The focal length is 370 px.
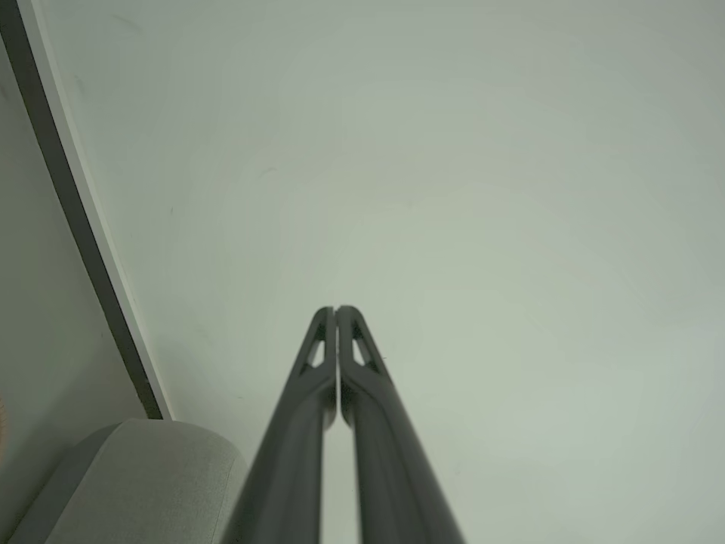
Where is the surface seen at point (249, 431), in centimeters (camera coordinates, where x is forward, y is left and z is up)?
(93.7, 29.8, -42.3)

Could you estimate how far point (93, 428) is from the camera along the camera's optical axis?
69.5 centimetres

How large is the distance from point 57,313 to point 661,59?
105.1 centimetres

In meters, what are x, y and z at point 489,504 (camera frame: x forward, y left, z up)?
(1.140, -0.399, -0.726)

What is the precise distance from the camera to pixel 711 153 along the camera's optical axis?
24.28 inches

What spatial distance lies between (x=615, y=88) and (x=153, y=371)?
1.030 metres

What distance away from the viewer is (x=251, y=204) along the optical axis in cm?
63.5

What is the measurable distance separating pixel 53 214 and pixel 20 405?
32.9 cm

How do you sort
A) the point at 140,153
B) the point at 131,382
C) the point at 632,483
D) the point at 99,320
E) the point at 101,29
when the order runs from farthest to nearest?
the point at 632,483 > the point at 131,382 > the point at 99,320 > the point at 140,153 > the point at 101,29

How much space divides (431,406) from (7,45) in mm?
1050

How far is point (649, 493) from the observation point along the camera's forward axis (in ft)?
3.702

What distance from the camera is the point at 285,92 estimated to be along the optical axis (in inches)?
21.67

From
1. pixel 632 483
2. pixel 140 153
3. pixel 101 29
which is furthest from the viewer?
pixel 632 483

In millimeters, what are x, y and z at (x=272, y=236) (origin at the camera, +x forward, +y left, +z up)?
(666, 164, 64)

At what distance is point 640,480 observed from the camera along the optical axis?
1.088m

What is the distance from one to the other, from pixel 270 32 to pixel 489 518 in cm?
143.5

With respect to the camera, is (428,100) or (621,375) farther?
(621,375)

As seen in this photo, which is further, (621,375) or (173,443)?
(621,375)

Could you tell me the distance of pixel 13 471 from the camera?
503 millimetres

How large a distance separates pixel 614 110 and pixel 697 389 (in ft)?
2.402

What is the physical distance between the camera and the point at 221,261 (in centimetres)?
68.7

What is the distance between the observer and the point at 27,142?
0.544m
